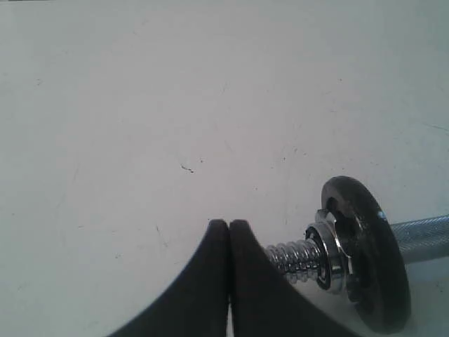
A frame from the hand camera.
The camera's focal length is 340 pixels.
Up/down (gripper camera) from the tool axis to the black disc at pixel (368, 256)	down
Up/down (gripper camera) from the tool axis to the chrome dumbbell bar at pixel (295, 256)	down
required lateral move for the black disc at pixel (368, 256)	right
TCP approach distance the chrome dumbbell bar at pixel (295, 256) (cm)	6.4
